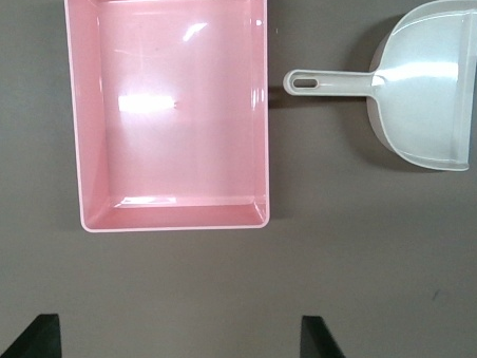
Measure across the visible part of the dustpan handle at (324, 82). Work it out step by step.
True size ≈ 12.3 cm
Edge pixels: (283, 82), (370, 84)
Size in pixels = sqrt((370 - 283)^2 + (84 - 82)^2) = 87 px
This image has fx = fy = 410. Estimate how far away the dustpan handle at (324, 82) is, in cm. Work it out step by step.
Distance from the camera = focal length * true size / size in pixels = 410 * 12.3 / 87 = 58.0 cm
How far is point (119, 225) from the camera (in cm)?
54.1
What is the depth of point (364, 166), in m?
0.61
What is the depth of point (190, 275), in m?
0.63
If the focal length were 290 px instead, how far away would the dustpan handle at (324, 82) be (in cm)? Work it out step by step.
Distance from the camera = focal length * true size / size in pixels = 290 * 12.3 / 87 = 41.0 cm
